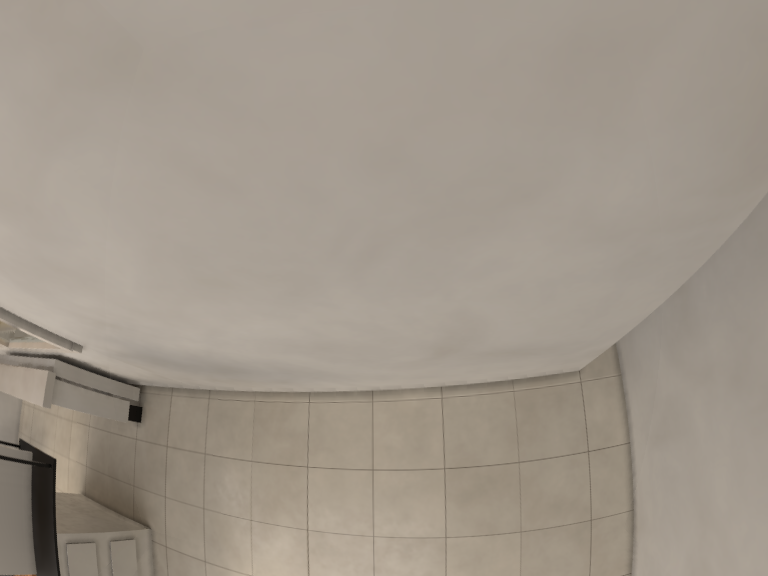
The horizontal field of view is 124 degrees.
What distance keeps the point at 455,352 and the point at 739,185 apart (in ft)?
2.534

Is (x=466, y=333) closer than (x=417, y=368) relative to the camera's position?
Yes

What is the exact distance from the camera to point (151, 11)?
0.510ft

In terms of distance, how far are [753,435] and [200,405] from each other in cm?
221.6

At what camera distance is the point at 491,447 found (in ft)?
4.218

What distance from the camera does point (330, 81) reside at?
0.235 metres

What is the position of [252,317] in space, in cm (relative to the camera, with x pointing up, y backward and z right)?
(-6.0, -68.4, -26.6)

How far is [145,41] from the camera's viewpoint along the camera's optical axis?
17.6 centimetres

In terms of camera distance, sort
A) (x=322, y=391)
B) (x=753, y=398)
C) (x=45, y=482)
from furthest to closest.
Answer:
(x=322, y=391) → (x=45, y=482) → (x=753, y=398)

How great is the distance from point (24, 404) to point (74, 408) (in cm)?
218.2

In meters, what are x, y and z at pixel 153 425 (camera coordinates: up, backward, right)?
(-0.805, -1.667, -1.349)

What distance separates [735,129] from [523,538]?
1.464 m

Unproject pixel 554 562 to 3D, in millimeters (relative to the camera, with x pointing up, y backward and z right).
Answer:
(-1099, -1005, 682)

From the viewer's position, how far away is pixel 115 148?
0.265 metres

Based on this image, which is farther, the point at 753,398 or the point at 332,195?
the point at 753,398

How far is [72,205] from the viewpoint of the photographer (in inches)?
12.92

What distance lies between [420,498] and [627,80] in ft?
4.814

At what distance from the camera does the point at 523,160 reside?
30.9cm

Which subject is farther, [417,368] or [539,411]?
[539,411]

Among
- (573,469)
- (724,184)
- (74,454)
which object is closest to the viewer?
(724,184)

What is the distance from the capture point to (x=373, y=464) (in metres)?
1.362

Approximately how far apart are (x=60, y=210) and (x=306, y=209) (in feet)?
1.173

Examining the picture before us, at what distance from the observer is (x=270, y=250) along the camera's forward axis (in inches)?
17.94
